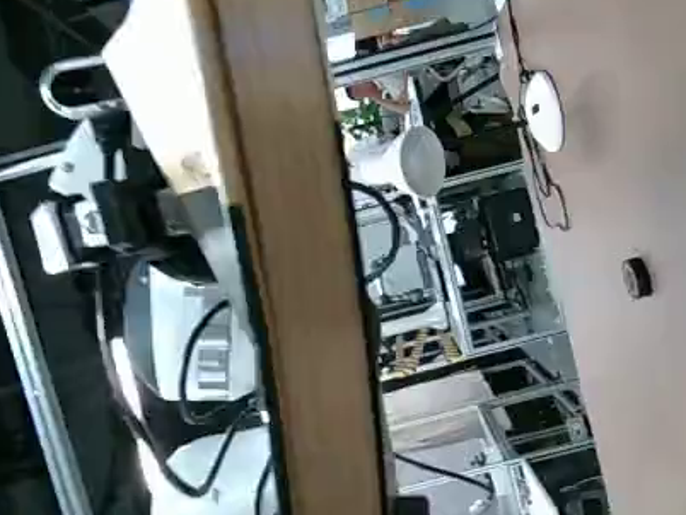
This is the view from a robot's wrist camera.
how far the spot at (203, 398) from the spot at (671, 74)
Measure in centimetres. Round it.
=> Estimated: 56 centimetres.
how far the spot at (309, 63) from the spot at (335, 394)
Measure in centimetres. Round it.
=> Estimated: 5 centimetres.
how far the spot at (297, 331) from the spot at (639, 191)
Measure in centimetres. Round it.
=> Estimated: 83 centimetres.
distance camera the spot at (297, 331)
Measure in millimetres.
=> 91 millimetres, roughly.
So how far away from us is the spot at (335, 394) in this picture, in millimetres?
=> 93 millimetres, roughly.
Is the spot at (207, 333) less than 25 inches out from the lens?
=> yes
